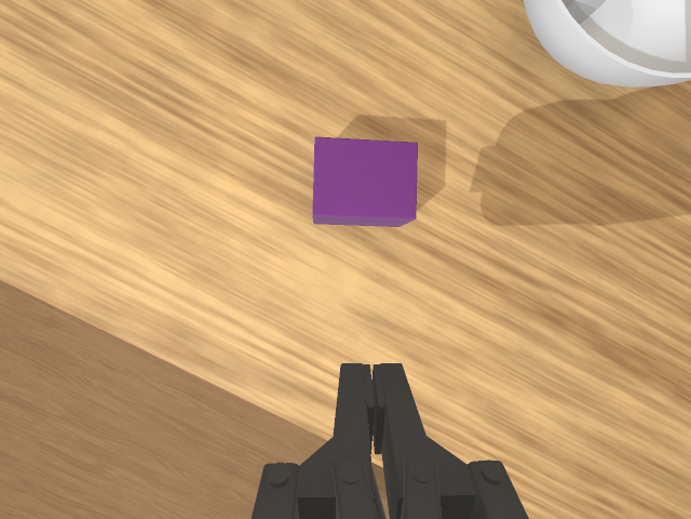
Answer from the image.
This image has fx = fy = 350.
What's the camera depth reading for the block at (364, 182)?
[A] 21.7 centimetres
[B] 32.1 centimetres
[A] 21.7 centimetres
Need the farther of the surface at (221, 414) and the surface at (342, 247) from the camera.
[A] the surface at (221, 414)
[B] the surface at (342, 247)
[A] the surface at (221, 414)
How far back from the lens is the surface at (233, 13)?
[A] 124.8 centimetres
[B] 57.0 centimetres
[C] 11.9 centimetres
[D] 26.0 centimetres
[D] 26.0 centimetres
